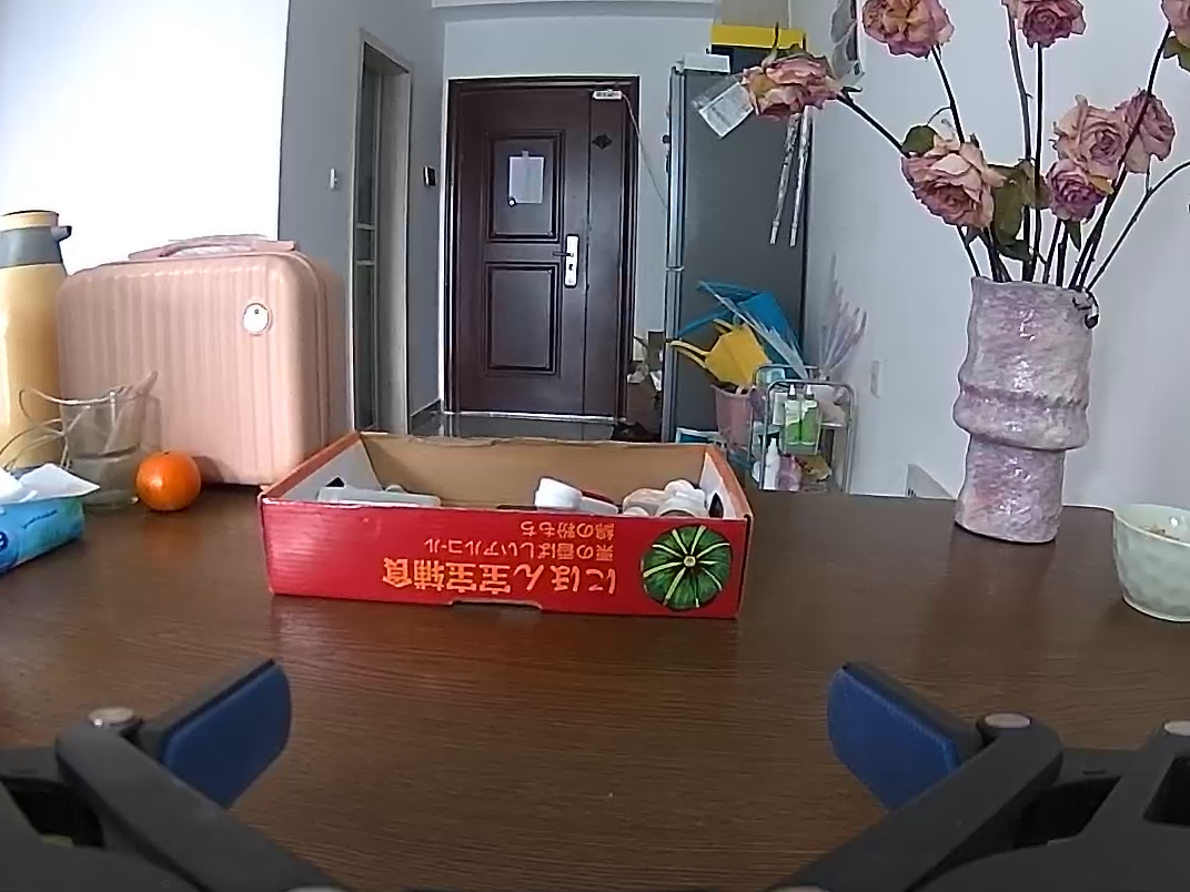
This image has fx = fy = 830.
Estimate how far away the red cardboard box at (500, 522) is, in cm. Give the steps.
Physical size ≈ 32.3 cm
Endpoints: (260, 513), (748, 532)
Size in pixels = √((748 − 260)² + (532 − 513)²) = 488 px
Depth = focal length × physical size / size in pixels = 830 × 32.3 / 488 = 54.9 cm
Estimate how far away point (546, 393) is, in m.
5.16
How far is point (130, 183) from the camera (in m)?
2.87
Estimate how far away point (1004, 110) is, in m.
1.13
